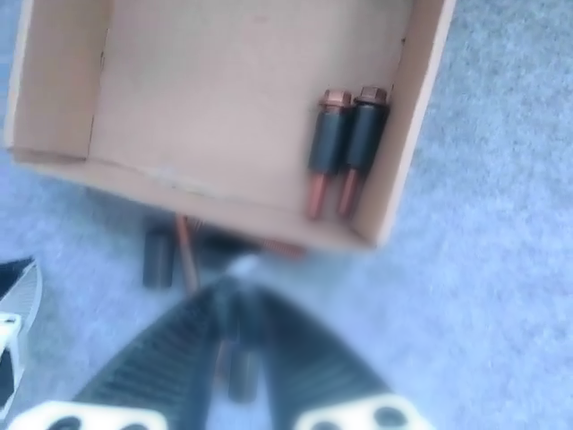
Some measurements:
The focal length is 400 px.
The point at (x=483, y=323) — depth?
24.8 centimeters
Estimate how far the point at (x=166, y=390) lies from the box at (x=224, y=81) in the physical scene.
20.8 centimeters
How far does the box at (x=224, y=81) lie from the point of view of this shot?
25.1 centimeters
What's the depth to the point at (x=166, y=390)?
8.2 centimeters
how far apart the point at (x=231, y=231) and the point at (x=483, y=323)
16.6 centimeters
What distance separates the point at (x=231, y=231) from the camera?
25.6 centimeters
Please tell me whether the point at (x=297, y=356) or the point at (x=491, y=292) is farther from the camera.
The point at (x=491, y=292)
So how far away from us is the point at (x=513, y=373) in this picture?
25.1 centimeters
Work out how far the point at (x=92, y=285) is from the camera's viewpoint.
27.1 centimeters
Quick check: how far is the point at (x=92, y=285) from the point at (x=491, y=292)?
25.5 centimeters
